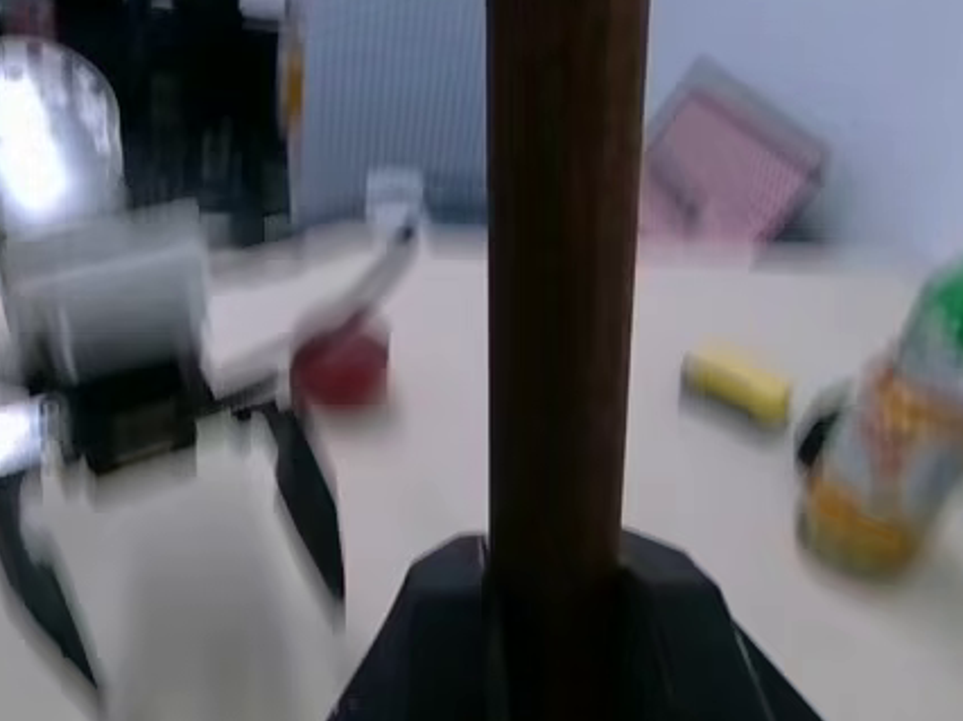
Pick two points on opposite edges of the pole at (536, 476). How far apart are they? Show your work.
Actual size ≈ 1.1 cm
Opposite edges: (491, 476), (620, 476)
Apparent size = 620 − 491 = 129 px
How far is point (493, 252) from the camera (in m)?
0.074
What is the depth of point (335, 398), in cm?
51.7
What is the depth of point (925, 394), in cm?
41.5
